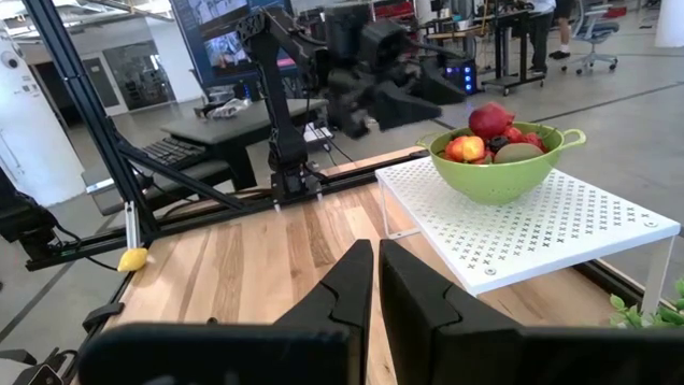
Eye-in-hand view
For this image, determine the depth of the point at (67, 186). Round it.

It's roughly 12 ft from the lens.

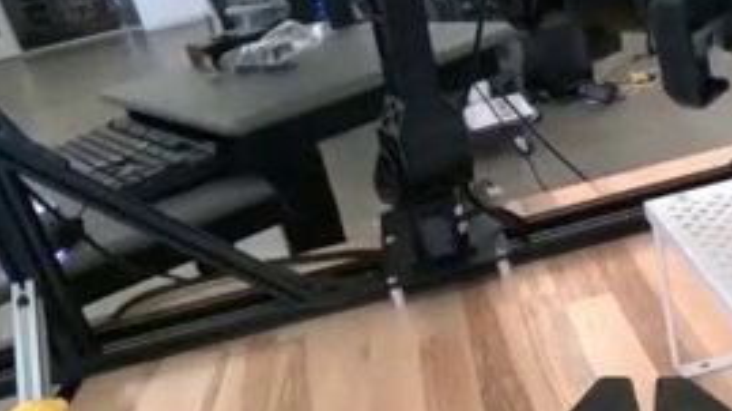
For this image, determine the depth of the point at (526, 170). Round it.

It's roughly 11 ft from the lens.

